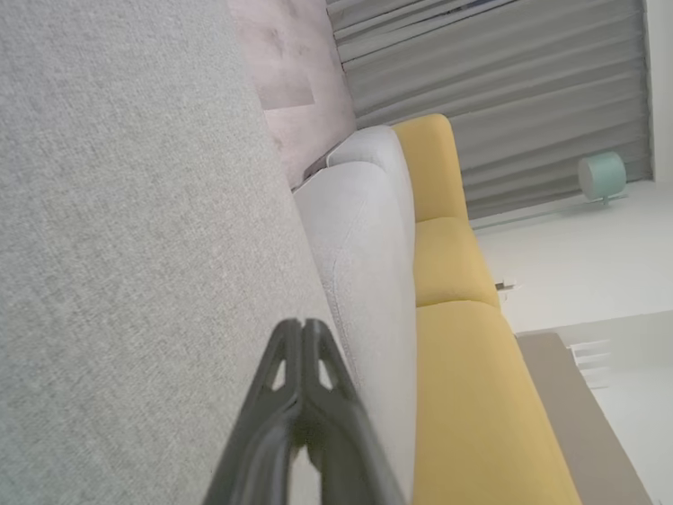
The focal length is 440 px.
Question: Based on this photo, what's the distance between the spot at (553, 61) and the spot at (93, 63)? [centimeters] Use a full sentence.
Answer: The actual distance between the spot at (553, 61) and the spot at (93, 63) is close to 380 cm.

Question: Need to know the nearer one: the spot at (553, 61) or the spot at (93, 63). Use a full sentence.
Answer: Of the spot at (93, 63) and the spot at (553, 61), the one nearer the lens is the spot at (93, 63).

Question: Please tell me the depth of the spot at (391, 370) as seen from the camera. [centimeters] Use a full sentence.
Answer: Measured from the camera, the spot at (391, 370) is 81 cm away.

Question: Now determine: the spot at (345, 113) or the spot at (650, 421), which is farther from the camera? Use a full sentence.
Answer: Of the spot at (345, 113) and the spot at (650, 421), the one farther from the camera is the spot at (345, 113).

Question: I need to know which of the spot at (627, 275) and the spot at (109, 314) is farther from the camera. Use a full sentence.
Answer: Between the spot at (627, 275) and the spot at (109, 314), the greater distance from the camera belongs to the spot at (627, 275).

